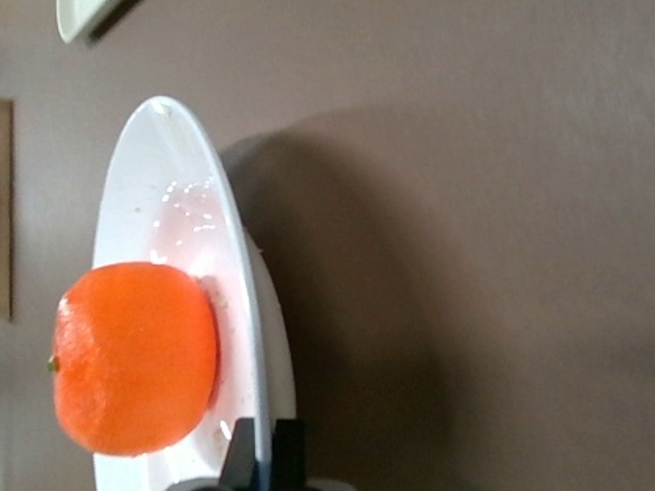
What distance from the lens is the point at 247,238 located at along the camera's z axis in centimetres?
17.2

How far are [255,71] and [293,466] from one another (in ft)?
0.539

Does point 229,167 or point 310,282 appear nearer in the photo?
point 310,282

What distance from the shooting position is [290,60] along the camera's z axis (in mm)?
227

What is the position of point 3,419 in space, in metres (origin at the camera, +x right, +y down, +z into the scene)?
(-0.368, 0.198, 0.682)

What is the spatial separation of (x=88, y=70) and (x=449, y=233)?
1.138 ft

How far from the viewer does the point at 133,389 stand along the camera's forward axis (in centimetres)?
20.0

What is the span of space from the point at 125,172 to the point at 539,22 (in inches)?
6.57

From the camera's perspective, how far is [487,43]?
0.515 ft

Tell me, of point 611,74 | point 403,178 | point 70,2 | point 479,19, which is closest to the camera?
point 611,74

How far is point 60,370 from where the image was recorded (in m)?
0.206

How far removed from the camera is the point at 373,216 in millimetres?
191

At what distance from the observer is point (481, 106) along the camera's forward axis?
15.9 centimetres

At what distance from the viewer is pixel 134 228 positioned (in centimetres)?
26.0

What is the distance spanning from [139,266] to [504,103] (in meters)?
0.139

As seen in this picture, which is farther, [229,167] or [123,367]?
[229,167]

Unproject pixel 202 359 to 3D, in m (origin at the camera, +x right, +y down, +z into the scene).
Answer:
(-0.044, 0.040, 0.214)

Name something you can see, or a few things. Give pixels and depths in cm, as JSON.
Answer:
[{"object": "plate", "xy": [185, 219], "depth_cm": 24.1}, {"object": "orange", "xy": [134, 359], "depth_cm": 20.1}]
